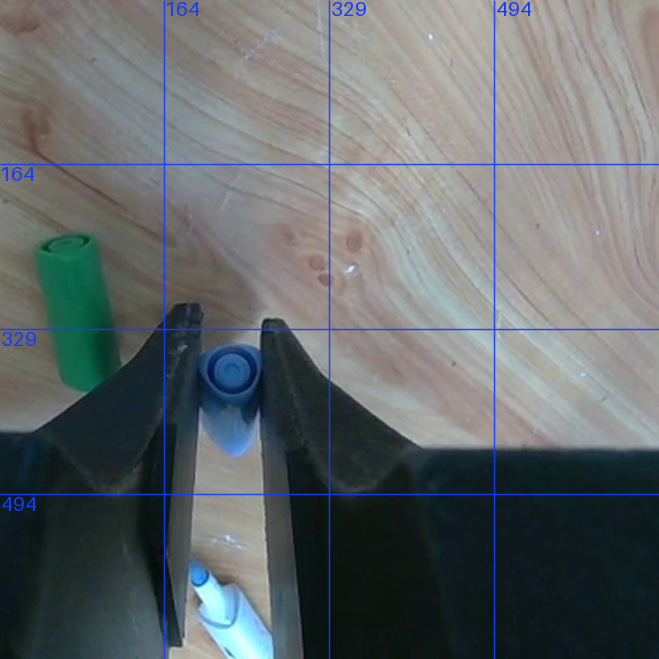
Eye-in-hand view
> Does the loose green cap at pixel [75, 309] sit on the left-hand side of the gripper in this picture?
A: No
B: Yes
B: Yes
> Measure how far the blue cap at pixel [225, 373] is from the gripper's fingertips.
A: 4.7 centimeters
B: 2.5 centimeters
B: 2.5 centimeters
